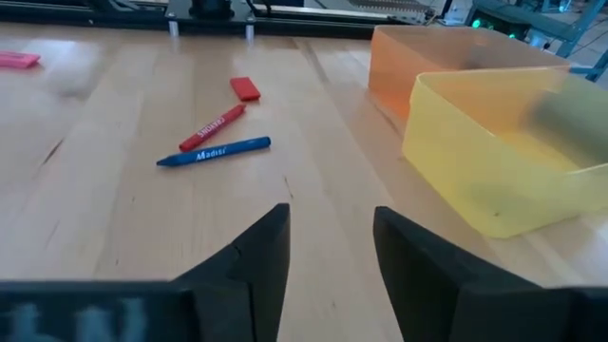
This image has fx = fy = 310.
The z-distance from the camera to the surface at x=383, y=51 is 33 cm.
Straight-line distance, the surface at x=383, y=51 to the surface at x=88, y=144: 29 cm.
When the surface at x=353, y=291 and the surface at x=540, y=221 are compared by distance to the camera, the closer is the surface at x=353, y=291.
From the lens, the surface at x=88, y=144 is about 23 cm away.
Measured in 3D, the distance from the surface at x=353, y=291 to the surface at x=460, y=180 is 11 cm.
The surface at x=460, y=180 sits 21 cm from the camera.
